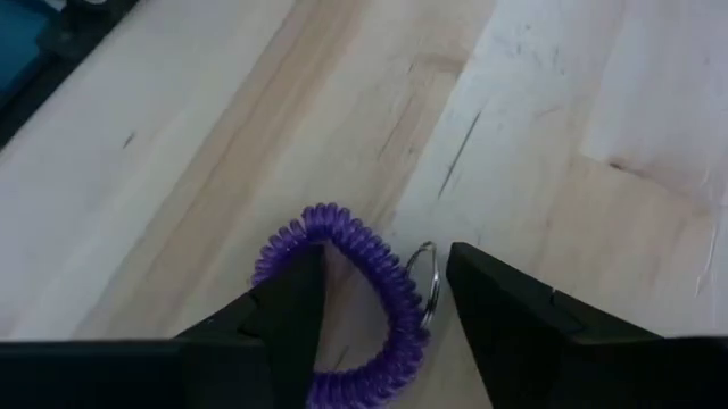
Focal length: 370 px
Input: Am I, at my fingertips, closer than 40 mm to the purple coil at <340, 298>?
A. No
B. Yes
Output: B
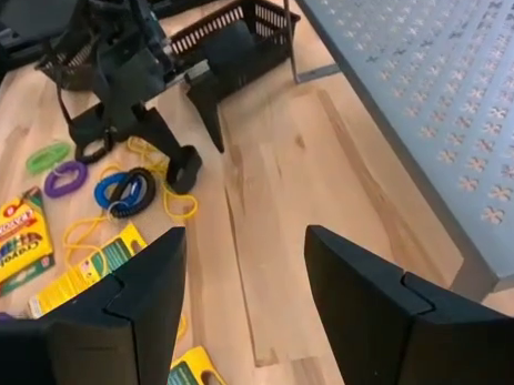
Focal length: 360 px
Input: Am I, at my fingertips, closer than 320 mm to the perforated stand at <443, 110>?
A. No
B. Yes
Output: B
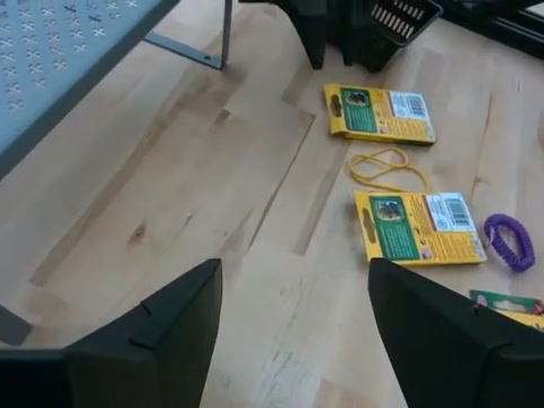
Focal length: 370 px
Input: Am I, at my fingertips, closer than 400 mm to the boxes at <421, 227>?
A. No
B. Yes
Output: B
